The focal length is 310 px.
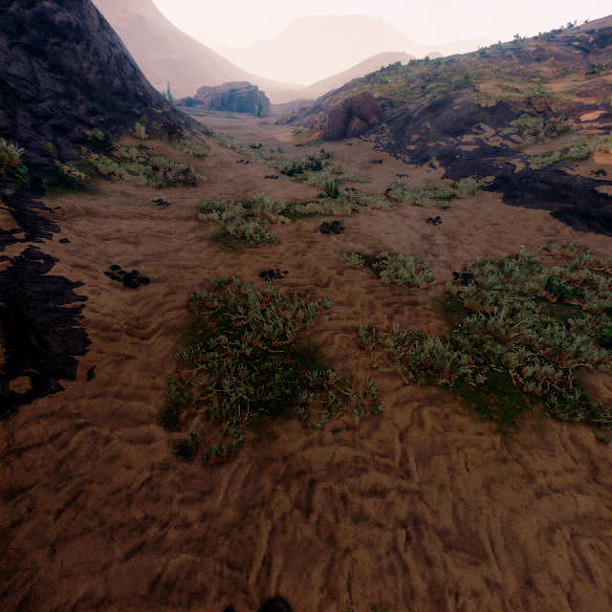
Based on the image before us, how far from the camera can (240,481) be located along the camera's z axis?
243 centimetres

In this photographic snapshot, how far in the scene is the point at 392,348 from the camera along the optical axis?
12.3ft

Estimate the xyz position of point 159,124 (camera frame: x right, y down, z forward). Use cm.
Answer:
(-582, -718, 1213)

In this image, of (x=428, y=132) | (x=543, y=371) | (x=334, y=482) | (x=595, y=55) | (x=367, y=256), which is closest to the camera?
(x=334, y=482)

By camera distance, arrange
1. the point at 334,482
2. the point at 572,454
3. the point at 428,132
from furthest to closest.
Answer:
the point at 428,132
the point at 572,454
the point at 334,482

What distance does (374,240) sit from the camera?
23.5 feet

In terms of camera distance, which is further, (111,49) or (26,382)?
(111,49)

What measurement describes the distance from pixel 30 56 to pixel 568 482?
16048mm

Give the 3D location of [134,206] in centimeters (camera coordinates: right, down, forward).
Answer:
(-413, -241, 737)

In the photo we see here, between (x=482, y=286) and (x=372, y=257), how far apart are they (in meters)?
2.11

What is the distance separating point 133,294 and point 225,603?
3749mm

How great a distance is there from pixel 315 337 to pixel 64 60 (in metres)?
14.3

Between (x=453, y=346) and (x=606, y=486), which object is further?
(x=453, y=346)

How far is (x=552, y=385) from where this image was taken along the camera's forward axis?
11.7 ft

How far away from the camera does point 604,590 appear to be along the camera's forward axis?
2049mm

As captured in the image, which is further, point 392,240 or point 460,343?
point 392,240

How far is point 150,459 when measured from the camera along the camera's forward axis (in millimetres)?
2492

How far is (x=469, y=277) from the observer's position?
19.2 ft

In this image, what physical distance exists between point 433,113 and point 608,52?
12.9 m

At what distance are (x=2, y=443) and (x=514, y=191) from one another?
42.9 feet

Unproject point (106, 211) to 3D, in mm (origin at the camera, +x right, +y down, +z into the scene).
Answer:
(-4289, -2026, 6582)

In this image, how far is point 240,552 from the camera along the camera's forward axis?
2.05 meters

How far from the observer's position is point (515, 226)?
852 centimetres
